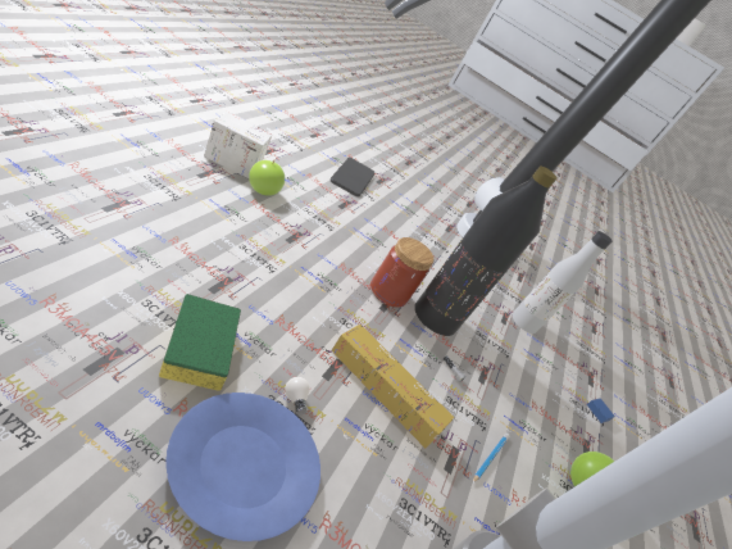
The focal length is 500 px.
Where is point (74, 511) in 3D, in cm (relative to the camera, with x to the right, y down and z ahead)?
(-25.3, 20.6, 42.5)

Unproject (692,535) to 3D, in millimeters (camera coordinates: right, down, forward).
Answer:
(503, 401, 761)

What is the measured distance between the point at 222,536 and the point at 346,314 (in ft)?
1.270

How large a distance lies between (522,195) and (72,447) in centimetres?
62.5

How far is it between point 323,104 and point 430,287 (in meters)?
0.777

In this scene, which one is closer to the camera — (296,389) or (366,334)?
(296,389)

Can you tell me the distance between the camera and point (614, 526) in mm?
382

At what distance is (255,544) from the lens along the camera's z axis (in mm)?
471

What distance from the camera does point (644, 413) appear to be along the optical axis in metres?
0.955

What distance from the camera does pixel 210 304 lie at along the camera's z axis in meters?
0.623

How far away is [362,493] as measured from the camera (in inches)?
22.12

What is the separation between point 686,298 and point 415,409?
1.321 meters

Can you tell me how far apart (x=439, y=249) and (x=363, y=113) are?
61.4 centimetres

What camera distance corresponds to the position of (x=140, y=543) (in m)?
0.430

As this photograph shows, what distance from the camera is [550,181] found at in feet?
2.299

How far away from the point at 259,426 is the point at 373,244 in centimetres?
48.8

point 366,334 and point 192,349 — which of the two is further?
point 366,334

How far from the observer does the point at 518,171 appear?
108.0 centimetres

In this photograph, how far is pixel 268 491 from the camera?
510mm

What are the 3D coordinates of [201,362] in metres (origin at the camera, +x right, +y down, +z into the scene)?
(-0.185, 0.099, 0.555)
